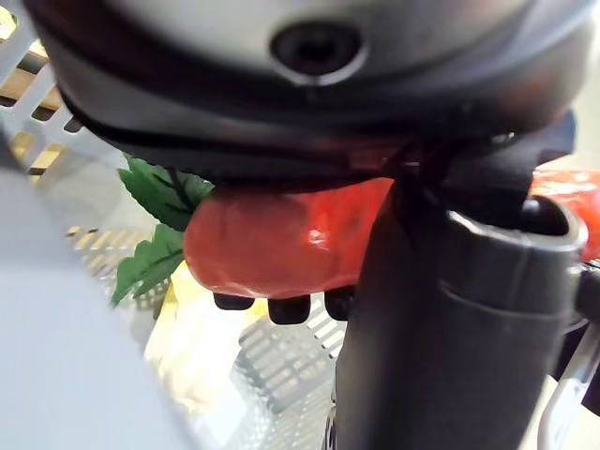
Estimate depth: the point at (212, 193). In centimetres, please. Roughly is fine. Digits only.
8

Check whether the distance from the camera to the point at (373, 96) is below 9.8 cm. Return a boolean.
True

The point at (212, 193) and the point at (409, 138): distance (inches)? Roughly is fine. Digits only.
2

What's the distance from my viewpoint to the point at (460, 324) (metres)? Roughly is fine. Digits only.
0.04

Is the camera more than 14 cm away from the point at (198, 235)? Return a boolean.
False

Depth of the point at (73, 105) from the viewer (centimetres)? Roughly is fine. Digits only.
5

